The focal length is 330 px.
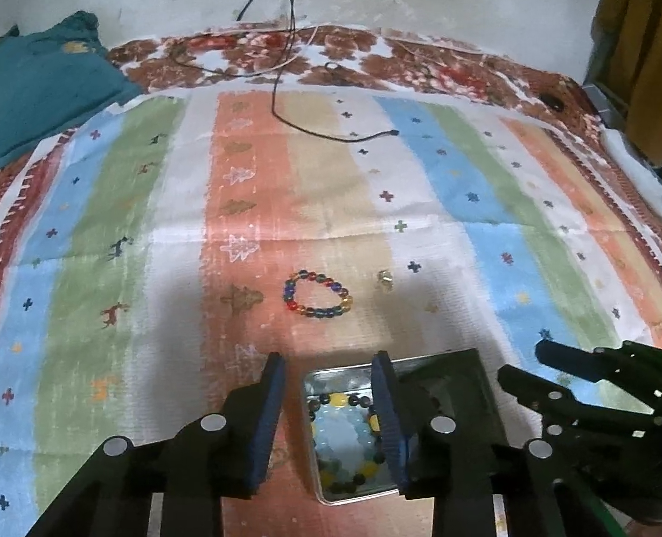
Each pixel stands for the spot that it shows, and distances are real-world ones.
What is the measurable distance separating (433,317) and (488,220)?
0.635 feet

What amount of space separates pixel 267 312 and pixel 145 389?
0.442 feet

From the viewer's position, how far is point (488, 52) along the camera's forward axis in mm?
879

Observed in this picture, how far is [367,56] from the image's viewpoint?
748 mm

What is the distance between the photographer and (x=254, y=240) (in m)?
0.359

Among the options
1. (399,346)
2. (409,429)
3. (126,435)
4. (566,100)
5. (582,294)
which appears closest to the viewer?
(409,429)

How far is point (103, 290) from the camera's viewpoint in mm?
291

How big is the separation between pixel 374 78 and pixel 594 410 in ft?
2.591

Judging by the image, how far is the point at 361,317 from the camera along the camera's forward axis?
32.0cm

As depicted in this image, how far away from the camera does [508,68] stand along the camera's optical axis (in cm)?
86.4

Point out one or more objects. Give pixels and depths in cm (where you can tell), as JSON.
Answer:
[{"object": "black cable", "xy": [321, 134]}, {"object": "yellow-and-brown bead bracelet", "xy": [337, 401]}, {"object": "open metal tin", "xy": [353, 499], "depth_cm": 16.3}, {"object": "multicolour bead bracelet", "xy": [318, 294]}, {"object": "small gold ring", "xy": [384, 280]}, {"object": "teal cushion", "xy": [41, 83]}]

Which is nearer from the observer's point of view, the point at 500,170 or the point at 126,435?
the point at 126,435

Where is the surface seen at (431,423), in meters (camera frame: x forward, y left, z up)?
(0.079, -0.027, -0.041)

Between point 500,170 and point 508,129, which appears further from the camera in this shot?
point 508,129

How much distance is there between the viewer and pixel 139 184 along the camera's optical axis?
0.390 m

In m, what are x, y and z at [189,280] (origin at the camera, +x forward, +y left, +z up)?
(0.313, 0.143, -0.011)

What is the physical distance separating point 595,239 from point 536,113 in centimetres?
54.0

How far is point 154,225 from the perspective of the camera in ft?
1.133
